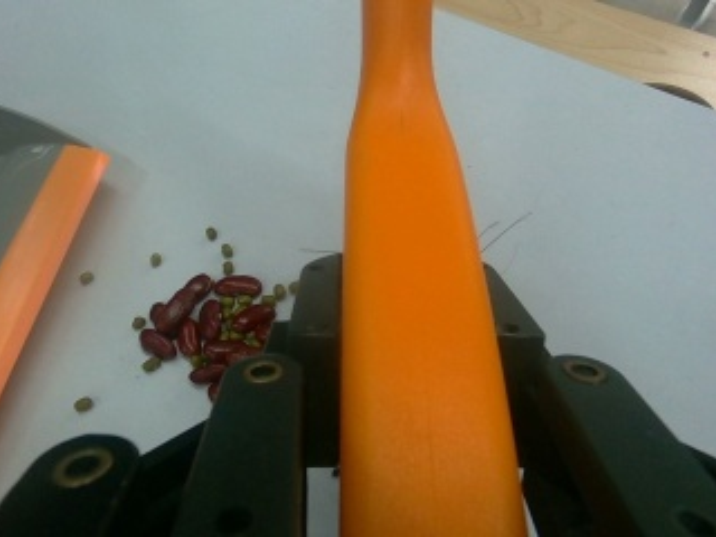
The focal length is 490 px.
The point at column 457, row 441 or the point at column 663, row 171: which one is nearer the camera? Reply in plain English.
Between the point at column 457, row 441 and the point at column 663, row 171, the one closer to the camera is the point at column 457, row 441.
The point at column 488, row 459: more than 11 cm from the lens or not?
No
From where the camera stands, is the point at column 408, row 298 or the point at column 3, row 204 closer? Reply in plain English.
Checking the point at column 408, row 298 against the point at column 3, row 204, the one with less depth is the point at column 408, row 298.
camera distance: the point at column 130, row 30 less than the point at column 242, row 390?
No
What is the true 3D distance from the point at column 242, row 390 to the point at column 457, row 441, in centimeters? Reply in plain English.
Straight-line distance, the point at column 242, row 390 to the point at column 457, row 441: 3.0 cm.
